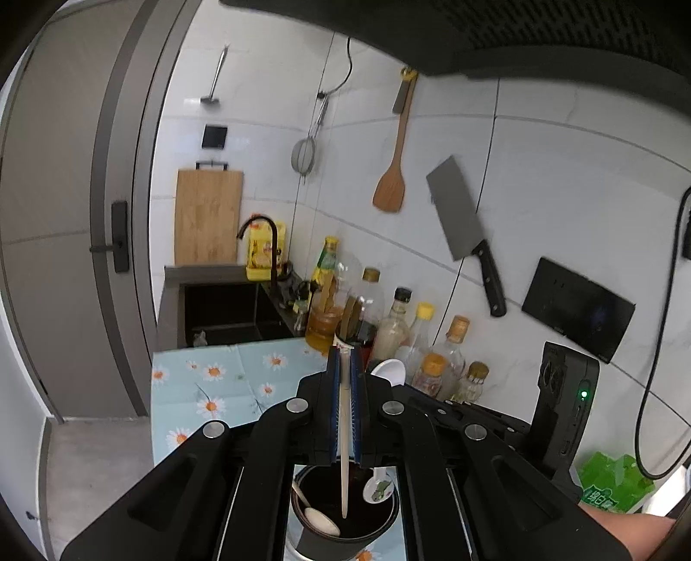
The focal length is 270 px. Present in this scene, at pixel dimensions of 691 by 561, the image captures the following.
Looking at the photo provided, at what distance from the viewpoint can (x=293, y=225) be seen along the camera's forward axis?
108.6cm

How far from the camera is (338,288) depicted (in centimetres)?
64.5

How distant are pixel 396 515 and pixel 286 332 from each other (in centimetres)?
64.2

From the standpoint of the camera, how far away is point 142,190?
2.337 ft

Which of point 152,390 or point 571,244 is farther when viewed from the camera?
point 152,390

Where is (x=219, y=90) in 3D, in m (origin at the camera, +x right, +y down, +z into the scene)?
(-0.463, -0.719, 0.688)

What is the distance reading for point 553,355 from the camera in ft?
0.485

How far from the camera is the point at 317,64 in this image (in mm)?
804

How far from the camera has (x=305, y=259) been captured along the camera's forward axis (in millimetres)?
988

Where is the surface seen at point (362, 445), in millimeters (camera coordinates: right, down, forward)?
(4, 45, 68)

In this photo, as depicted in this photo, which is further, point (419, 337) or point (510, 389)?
point (419, 337)

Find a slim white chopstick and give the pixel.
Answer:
(344, 432)

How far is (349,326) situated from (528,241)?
1.291 ft

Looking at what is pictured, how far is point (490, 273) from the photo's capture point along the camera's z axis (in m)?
0.379

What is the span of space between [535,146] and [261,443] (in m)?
0.474

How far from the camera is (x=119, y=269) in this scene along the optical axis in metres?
0.763

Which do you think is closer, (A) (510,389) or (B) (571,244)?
(B) (571,244)

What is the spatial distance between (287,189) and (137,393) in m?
1.278
